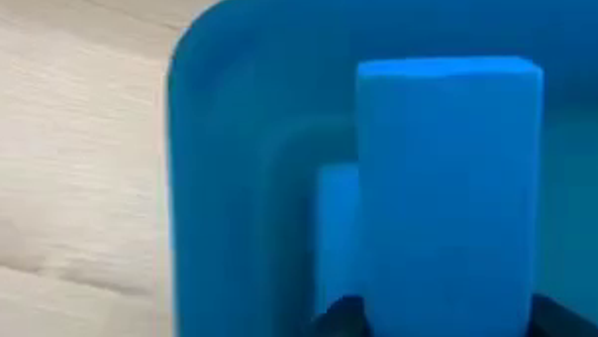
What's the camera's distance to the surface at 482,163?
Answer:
The surface at 482,163 sits 0.086 m from the camera.
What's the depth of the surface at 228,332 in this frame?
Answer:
The surface at 228,332 lies at roughly 0.122 m from the camera.
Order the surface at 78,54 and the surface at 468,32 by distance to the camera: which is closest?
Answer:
Between the surface at 78,54 and the surface at 468,32, the one closer to the camera is the surface at 468,32.
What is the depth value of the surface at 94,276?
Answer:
The camera is separated from the surface at 94,276 by 0.188 m.
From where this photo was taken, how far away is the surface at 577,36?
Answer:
The surface at 577,36 has a depth from the camera of 0.143 m.
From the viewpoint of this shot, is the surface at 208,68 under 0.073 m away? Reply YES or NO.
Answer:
NO
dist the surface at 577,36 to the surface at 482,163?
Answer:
The surface at 482,163 lies at a distance from the surface at 577,36 of about 0.075 m.
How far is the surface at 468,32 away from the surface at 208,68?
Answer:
The surface at 468,32 and the surface at 208,68 sit about 0.054 m from each other.
